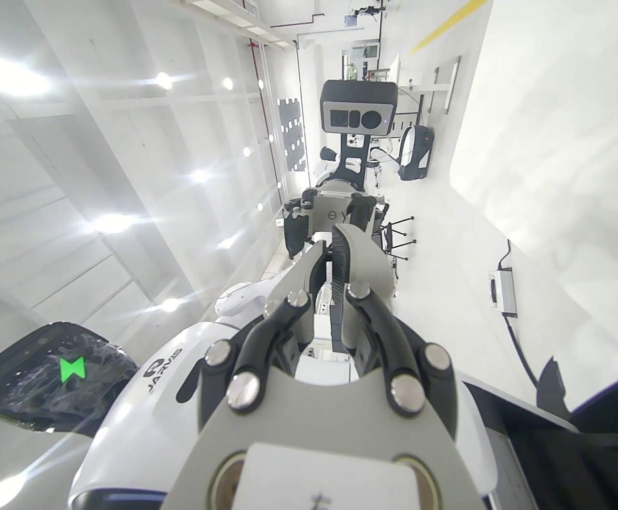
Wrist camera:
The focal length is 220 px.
What's the z-distance of pixel [538, 103] from the camera? I need it in centimetres. Round it. Don't use digits.
Thirty-one centimetres

What's the z-distance of pixel [350, 391] from the camera? I need it in centimetres. Round it. Don't use digits.
Six centimetres

What's the z-distance of pixel [531, 364] from the camera? I need it in centimetres. Round it. Don't use digits.
One hundred thirteen centimetres

What's the z-distance of pixel [138, 51] from the camera? I need it in centimetres. Round it. Don't use digits.
Four hundred four centimetres

What's the z-distance of pixel [418, 280] from the camera? I need it in centimetres. Round it. Don't use digits.
Two hundred ninety centimetres

What's the z-distance of pixel [548, 138] from the camera? I need it in centimetres. Round it. Don't use digits.
Twenty-nine centimetres

